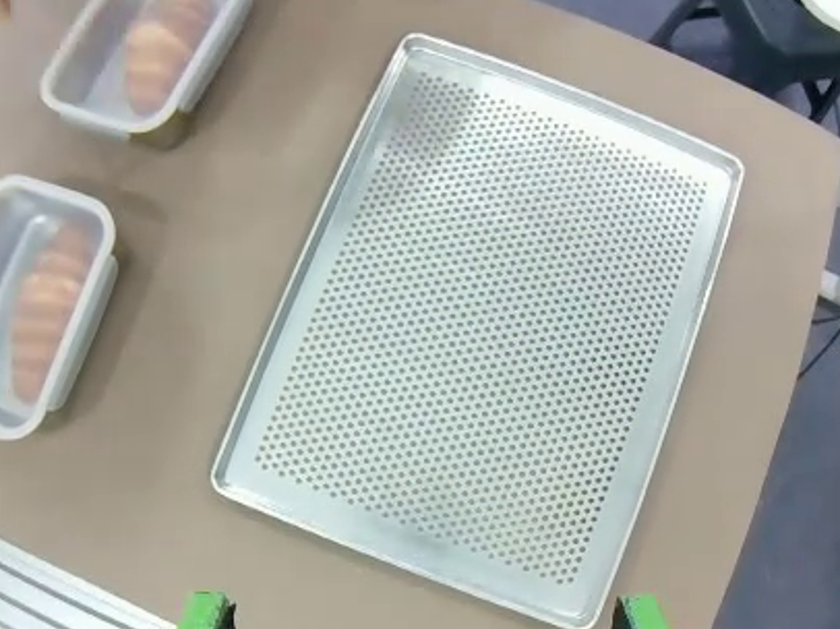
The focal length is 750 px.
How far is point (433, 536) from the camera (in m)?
0.55
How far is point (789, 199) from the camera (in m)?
0.58
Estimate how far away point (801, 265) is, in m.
0.58
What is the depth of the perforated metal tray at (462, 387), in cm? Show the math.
Real span ≈ 30.7 cm
Edge pixels: (301, 257), (673, 397)
Apparent span = √((673 − 301)² + (397 − 257)²) = 397 px
Distance from the camera = focal length × real span ÷ apparent span = 750 × 30.7 ÷ 397 = 58.0 cm
